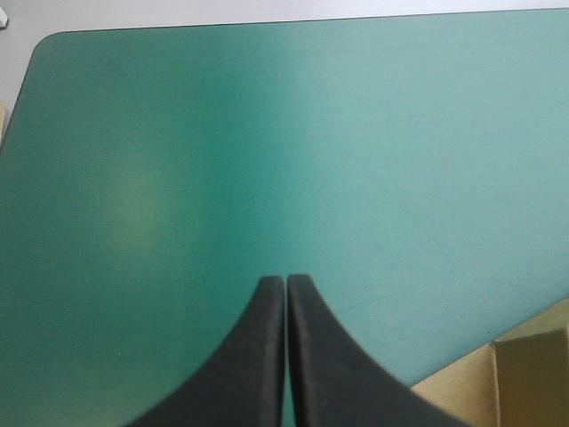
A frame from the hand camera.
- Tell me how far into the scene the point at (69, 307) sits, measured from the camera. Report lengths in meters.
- Around 0.364 meters.
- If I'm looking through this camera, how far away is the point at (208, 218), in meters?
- That's 0.400 meters.
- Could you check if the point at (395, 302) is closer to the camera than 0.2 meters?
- no
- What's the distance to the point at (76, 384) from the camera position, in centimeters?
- Roughly 33.7 centimeters.
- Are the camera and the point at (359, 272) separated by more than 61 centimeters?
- no
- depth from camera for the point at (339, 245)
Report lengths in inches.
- Looks like 15.2 inches.
